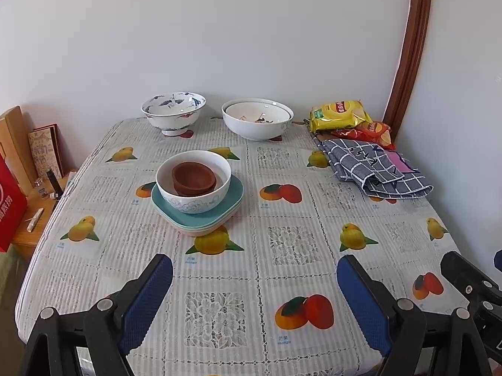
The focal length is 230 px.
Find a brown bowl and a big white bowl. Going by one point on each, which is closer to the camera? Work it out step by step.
Brown bowl: at (193, 179), depth ≈ 36.5 cm
Big white bowl: at (257, 130), depth ≈ 53.9 cm
Depths: 36.5 < 53.9
Answer: brown bowl
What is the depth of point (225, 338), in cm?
24.0
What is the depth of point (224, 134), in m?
0.597
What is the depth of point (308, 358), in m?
0.226
